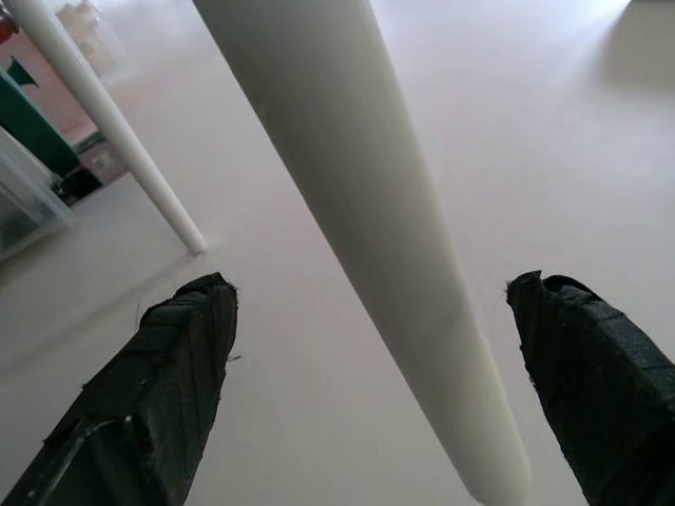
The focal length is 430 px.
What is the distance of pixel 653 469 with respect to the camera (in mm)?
63

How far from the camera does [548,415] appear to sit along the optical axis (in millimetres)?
89

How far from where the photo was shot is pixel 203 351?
3.19 inches

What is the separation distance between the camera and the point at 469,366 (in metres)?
0.101

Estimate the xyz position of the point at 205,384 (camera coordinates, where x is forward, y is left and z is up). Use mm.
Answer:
(81, 25, -26)

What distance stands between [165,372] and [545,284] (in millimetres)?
77

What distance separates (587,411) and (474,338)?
0.029 meters

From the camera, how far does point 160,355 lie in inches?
2.68

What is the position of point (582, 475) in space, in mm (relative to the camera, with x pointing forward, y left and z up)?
(78, -45, -41)

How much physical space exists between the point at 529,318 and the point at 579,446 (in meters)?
0.026

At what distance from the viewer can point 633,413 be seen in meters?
0.063

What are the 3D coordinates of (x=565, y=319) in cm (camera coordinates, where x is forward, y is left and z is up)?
(8.1, -4.4, -1.4)

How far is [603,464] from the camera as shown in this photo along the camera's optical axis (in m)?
0.071

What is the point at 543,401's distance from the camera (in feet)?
0.295

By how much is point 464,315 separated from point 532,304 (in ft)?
0.048

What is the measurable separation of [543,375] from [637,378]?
0.086 ft

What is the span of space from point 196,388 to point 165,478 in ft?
0.050

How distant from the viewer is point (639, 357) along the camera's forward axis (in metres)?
0.066
